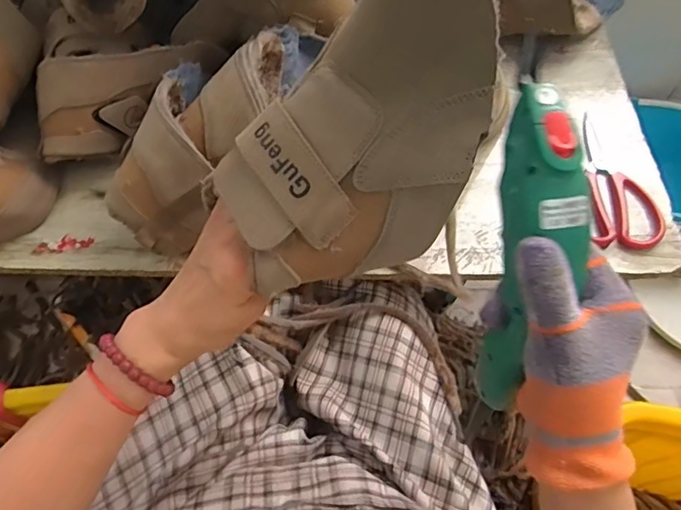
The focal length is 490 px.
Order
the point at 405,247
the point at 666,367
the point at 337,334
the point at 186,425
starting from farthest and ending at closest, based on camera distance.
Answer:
the point at 666,367 > the point at 337,334 > the point at 186,425 > the point at 405,247

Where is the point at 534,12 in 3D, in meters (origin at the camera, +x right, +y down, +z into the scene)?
(0.258, -0.325, 0.649)

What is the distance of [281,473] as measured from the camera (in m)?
0.455

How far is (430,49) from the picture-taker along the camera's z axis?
0.847ft

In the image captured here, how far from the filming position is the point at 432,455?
48.6cm

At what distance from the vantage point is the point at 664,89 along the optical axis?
1166 mm

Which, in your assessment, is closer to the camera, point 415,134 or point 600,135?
point 415,134

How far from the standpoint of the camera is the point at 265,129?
306mm

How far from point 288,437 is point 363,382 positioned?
9.6cm

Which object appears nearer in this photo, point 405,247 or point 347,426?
point 405,247

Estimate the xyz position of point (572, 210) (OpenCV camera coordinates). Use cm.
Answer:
(11.8, -2.3, 25.6)

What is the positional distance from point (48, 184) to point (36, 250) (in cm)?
7.9

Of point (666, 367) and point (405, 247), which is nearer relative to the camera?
point (405, 247)

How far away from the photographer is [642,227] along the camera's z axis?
564mm

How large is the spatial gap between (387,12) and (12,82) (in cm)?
49.5

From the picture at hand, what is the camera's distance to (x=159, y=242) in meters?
0.499

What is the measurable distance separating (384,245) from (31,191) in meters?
0.448

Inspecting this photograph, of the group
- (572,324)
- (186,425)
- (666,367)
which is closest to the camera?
(572,324)

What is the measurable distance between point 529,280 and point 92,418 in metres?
0.280

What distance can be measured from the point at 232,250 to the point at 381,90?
0.134 meters

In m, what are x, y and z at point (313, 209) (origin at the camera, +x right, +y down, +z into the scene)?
(-0.016, -0.027, 0.288)

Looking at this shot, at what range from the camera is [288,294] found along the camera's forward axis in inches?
22.16

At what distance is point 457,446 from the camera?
1.669 feet
